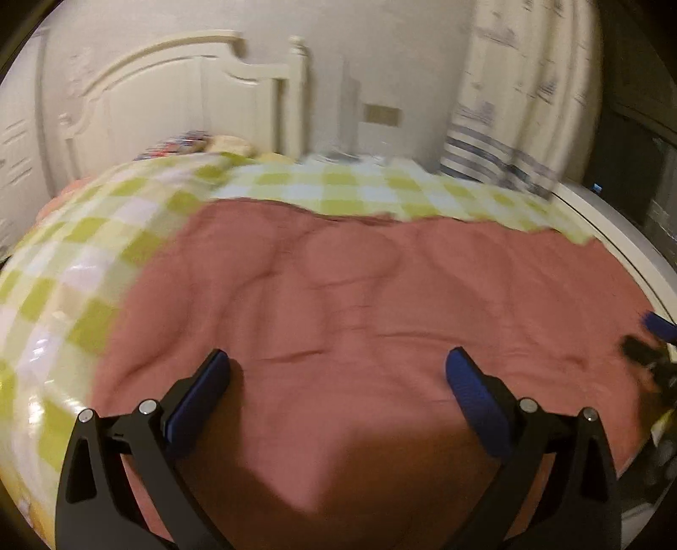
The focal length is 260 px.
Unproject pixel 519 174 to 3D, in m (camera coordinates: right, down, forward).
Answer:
(0.579, -0.335, 0.634)

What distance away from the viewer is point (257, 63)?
2.594ft

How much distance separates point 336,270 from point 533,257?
18.6cm

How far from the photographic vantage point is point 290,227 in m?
0.19

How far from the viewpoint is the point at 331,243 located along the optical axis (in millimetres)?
182

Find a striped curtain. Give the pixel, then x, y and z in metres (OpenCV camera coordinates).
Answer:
(507, 126), at (0.574, -0.518, 0.628)

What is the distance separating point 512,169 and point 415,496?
3.073ft

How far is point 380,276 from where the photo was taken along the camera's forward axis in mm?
155

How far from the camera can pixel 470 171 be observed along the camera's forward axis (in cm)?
84.5

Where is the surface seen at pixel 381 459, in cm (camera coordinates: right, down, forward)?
(1.6, 6.6, 7.9)

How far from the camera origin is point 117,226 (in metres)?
0.23

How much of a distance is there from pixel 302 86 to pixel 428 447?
1.19 metres

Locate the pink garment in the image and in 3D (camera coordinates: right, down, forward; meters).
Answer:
(360,296), at (0.012, 0.009, 0.143)

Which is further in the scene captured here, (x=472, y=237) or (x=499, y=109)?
(x=499, y=109)

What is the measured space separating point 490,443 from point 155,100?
148.8 cm

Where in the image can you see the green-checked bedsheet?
[85,236]

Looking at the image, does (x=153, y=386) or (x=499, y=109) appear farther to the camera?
(x=499, y=109)

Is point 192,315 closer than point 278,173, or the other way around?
point 192,315

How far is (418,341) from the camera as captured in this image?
121 mm

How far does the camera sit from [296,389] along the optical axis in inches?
3.99

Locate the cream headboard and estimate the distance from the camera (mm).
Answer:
(169, 93), 783 mm
